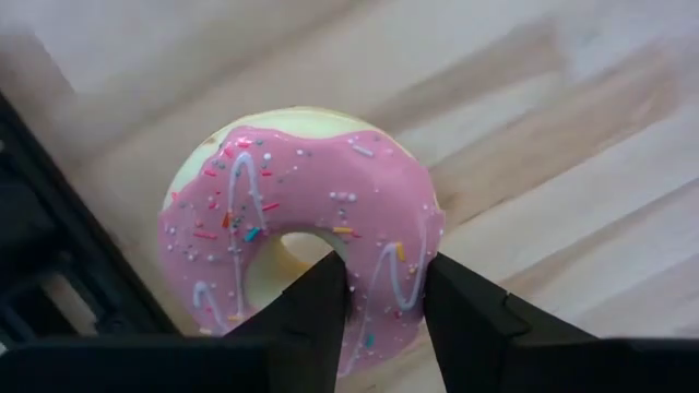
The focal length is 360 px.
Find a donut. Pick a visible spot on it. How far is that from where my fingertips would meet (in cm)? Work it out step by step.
Where the fingertips would meet: at (385, 261), depth ~ 11.0 cm
Donut: at (299, 169), depth ~ 8.2 cm
Ahead = object depth - fingertip depth = 8.2 - 11.0 = -2.8 cm
Right of the fingertips ~ -2.2 cm
Down from the fingertips ~ -2.6 cm
Straight-line distance = sqrt(ahead**2 + right**2 + down**2) = sqrt((-2.8)**2 + (-2.2)**2 + (-2.6)**2) = 4.4 cm
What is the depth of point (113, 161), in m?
0.194
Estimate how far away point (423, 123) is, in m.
0.196
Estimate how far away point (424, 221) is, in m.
0.088
